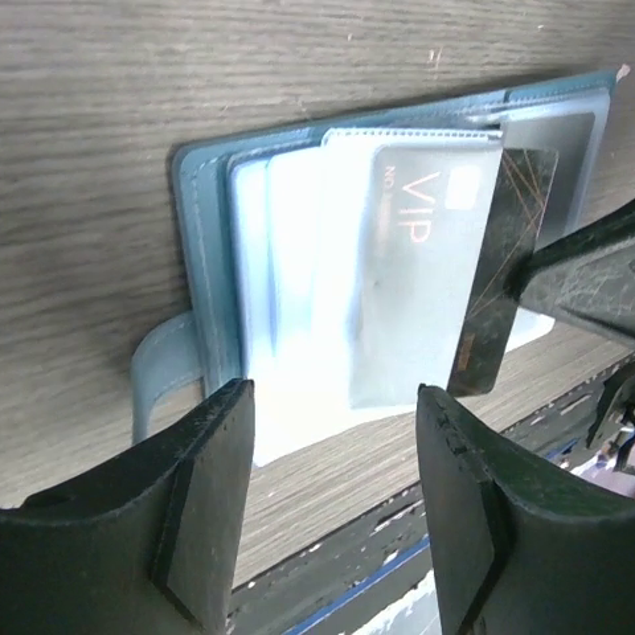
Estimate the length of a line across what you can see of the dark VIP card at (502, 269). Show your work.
True span ≈ 8.9 cm
Endpoints: (472, 395), (531, 149)
Span in pixels = sqrt((531 - 472)^2 + (395 - 149)^2) = 253 px
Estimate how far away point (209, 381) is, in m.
0.15
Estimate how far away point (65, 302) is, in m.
0.12
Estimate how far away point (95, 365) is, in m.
0.13
